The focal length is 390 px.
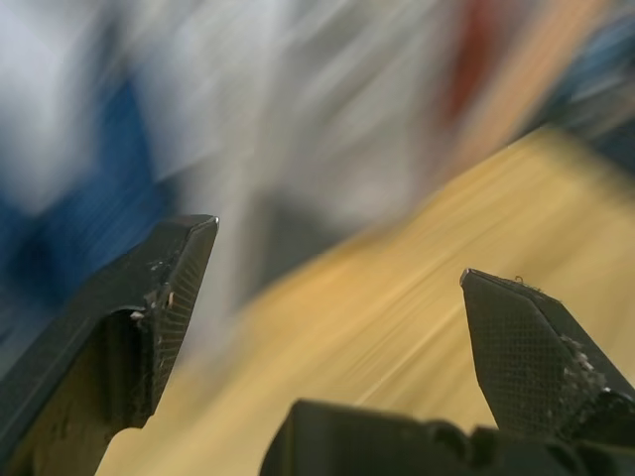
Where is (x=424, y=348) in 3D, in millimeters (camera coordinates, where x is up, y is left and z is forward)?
(-82, -79, 289)

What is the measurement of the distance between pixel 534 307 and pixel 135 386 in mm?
76

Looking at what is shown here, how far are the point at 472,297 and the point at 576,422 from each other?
4.1 centimetres

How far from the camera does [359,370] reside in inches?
10.87

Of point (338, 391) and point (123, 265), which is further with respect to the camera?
point (338, 391)

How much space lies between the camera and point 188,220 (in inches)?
3.42

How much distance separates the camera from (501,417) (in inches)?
3.22

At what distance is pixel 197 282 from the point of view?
0.083m

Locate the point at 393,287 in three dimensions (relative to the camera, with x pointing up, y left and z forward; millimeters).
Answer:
(-42, -64, 330)

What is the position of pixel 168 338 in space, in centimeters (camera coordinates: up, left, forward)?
(-1.8, 2.6, 6.8)

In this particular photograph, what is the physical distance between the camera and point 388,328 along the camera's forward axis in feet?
0.988

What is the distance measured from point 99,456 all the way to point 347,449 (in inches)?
1.79

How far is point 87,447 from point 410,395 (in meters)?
0.238

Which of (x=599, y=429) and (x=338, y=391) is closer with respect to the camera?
(x=599, y=429)

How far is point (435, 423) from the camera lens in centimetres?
5.5

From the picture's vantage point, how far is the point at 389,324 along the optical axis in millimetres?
304

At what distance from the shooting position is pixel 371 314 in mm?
311

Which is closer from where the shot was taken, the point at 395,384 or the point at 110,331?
the point at 110,331

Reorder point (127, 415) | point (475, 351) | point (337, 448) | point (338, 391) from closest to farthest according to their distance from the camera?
1. point (337, 448)
2. point (127, 415)
3. point (475, 351)
4. point (338, 391)

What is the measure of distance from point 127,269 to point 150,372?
0.061 feet

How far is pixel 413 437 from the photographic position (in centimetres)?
5.1

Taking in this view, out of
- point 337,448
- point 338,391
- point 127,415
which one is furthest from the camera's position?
point 338,391
